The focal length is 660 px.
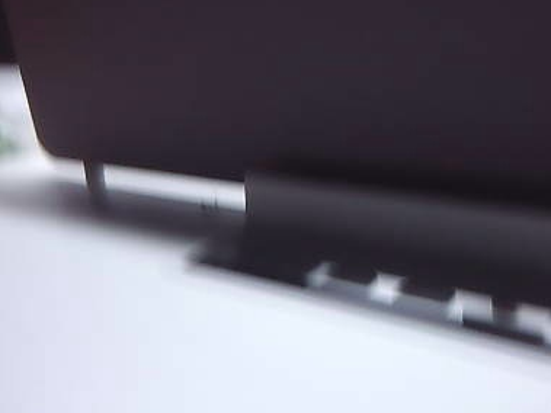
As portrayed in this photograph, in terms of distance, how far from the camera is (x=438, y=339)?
44.8 cm

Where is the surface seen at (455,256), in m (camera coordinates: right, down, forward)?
(0.147, 0.041, 0.529)

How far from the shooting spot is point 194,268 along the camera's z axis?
61.8 cm

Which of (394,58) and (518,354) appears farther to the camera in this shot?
(394,58)

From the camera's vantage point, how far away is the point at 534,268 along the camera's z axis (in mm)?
488

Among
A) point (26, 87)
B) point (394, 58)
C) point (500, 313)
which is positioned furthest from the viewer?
point (26, 87)

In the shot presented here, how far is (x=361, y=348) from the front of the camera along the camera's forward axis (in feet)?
1.493

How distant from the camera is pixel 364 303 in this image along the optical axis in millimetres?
509

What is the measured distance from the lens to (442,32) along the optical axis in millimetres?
497

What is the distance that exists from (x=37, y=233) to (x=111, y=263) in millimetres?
154

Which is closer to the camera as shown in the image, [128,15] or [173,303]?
[173,303]

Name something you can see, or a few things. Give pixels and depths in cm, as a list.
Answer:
- partition panel (464,9): 47.8 cm

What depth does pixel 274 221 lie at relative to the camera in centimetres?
65.2

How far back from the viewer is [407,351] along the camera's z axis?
442mm

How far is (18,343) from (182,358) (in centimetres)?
14.1

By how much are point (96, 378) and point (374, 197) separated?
255 millimetres

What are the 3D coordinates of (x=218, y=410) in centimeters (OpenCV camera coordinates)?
(-3.3, 12.4, 41.9)

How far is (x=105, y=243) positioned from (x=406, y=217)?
326mm
